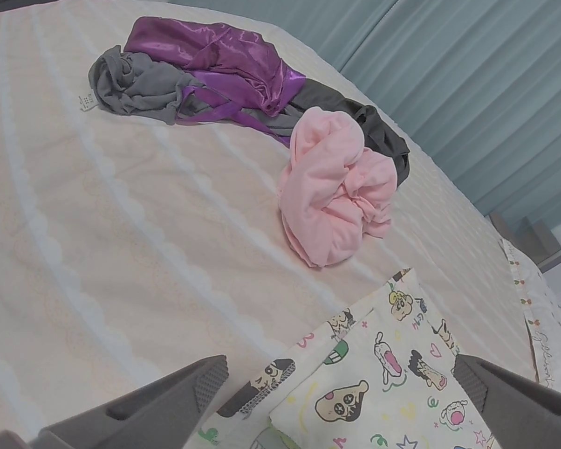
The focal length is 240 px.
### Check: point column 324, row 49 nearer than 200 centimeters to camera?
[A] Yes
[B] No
[A] Yes

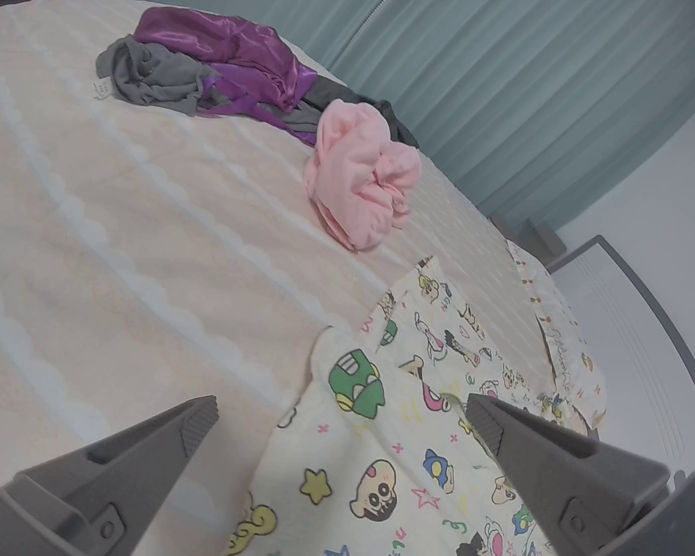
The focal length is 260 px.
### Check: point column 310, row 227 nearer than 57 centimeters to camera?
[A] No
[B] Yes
[B] Yes

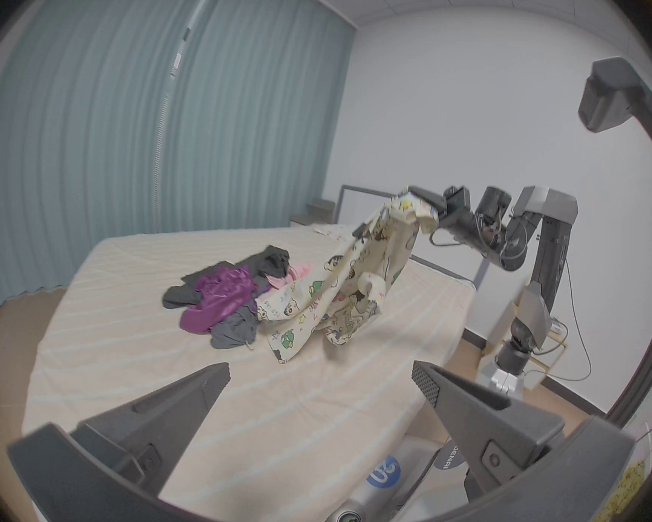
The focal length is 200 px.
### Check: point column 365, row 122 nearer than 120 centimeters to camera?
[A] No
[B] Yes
[A] No

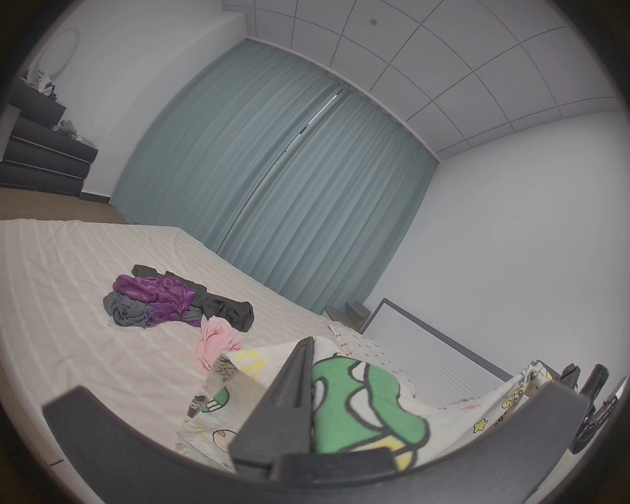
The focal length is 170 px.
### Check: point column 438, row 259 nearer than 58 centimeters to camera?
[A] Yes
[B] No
[B] No

